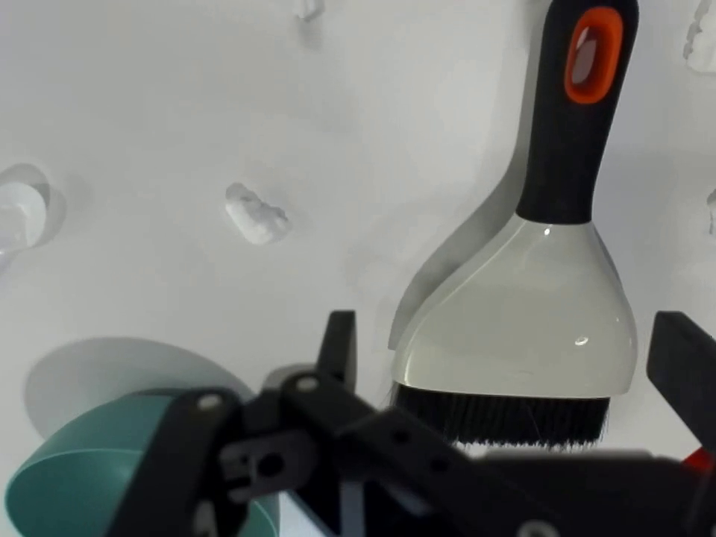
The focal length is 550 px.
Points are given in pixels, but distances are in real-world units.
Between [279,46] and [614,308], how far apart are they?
0.225 metres

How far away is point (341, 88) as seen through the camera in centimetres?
26.0

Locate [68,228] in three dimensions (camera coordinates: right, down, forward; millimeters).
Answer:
(-161, -22, 319)

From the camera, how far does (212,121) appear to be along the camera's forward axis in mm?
275

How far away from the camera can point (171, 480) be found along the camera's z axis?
0.090 metres

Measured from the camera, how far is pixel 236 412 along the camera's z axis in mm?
109

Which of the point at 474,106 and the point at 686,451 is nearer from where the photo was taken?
the point at 474,106

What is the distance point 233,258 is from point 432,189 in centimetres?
12.2

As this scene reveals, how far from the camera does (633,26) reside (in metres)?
0.210

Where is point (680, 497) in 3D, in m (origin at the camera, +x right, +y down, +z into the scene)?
(0.051, 0.036, 0.082)

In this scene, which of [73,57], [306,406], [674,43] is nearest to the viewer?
[306,406]

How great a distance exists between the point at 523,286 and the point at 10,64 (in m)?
0.273

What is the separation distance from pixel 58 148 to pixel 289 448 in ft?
0.799

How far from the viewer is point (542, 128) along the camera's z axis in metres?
0.233

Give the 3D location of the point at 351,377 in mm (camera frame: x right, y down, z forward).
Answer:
(-1, 27, 138)

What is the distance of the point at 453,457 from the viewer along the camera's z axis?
3.39 inches

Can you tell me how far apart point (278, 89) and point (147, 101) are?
2.53 inches

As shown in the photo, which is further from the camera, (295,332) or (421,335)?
(295,332)

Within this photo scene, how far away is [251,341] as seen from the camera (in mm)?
359

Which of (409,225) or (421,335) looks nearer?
(409,225)

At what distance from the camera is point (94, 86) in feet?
0.887

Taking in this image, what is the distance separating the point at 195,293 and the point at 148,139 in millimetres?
98

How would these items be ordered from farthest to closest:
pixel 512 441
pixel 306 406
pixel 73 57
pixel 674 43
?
pixel 512 441, pixel 73 57, pixel 674 43, pixel 306 406
